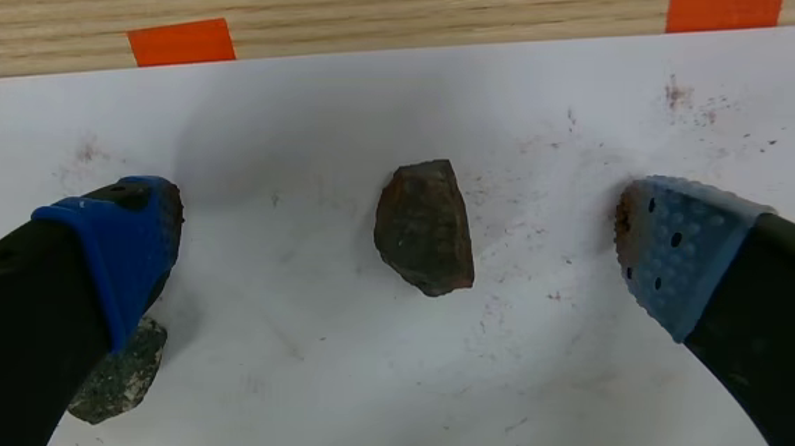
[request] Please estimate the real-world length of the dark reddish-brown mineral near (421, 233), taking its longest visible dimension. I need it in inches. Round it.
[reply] ~1in
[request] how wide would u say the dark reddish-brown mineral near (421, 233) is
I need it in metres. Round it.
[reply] ~0.02m
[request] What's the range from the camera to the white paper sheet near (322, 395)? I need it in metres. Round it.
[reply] ~0.14m
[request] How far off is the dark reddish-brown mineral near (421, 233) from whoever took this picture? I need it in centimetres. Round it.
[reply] ~10cm
